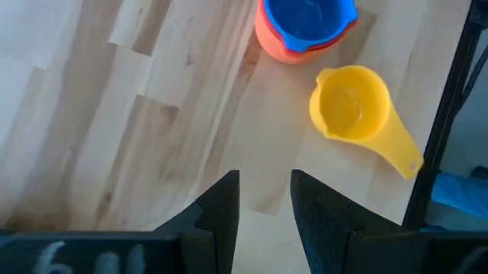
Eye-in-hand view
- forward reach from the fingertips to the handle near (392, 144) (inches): 5
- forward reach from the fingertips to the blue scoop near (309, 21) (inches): 7
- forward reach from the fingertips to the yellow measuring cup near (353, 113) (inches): 6
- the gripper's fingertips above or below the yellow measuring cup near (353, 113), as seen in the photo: below
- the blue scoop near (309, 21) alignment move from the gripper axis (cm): 5 to the right, 8 up
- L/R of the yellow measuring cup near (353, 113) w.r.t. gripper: right
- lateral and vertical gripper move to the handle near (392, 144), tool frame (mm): 130 to the right, 29 down
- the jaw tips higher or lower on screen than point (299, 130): lower
